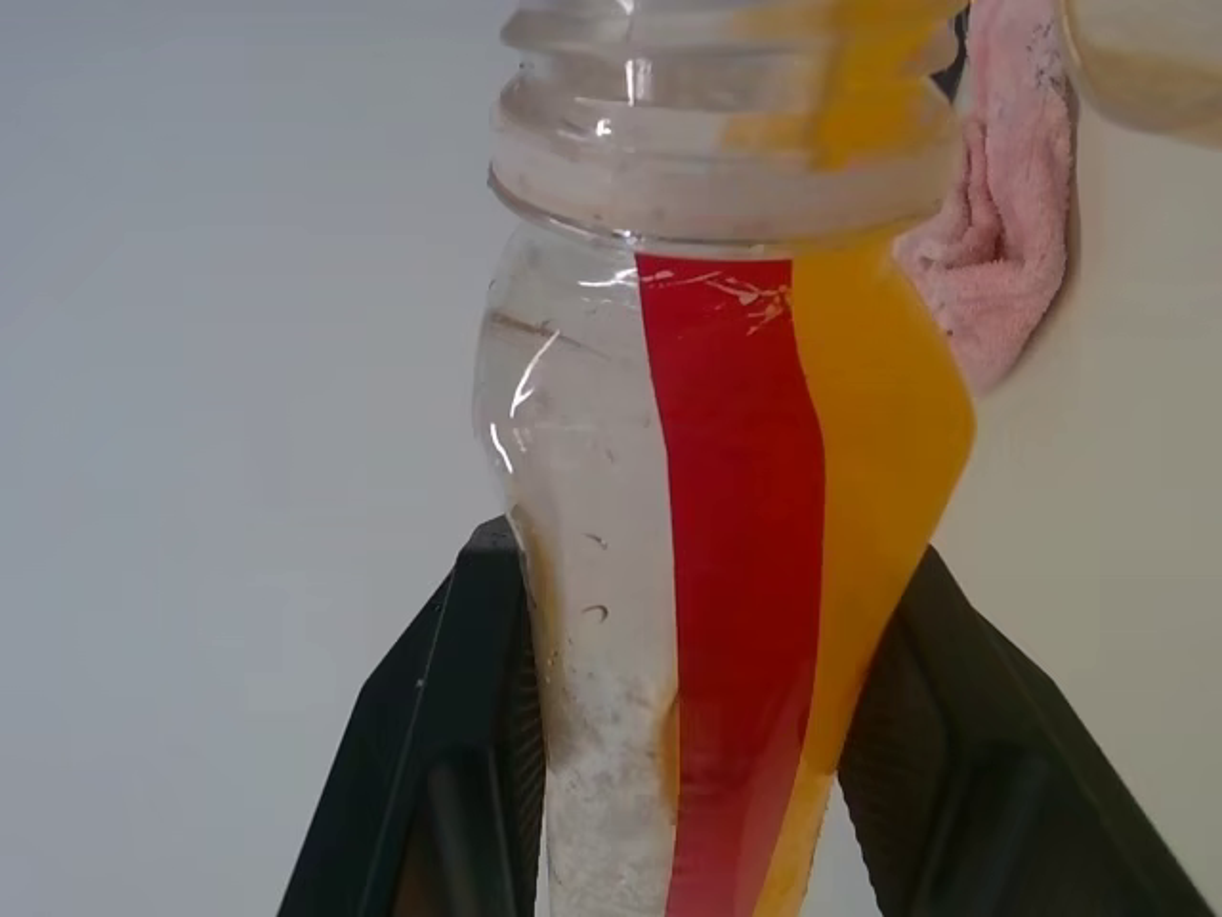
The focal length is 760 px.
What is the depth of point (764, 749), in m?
0.071
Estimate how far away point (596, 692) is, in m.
0.072
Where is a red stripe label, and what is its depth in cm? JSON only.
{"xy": [770, 631], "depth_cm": 6.5}
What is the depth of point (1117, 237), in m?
0.325
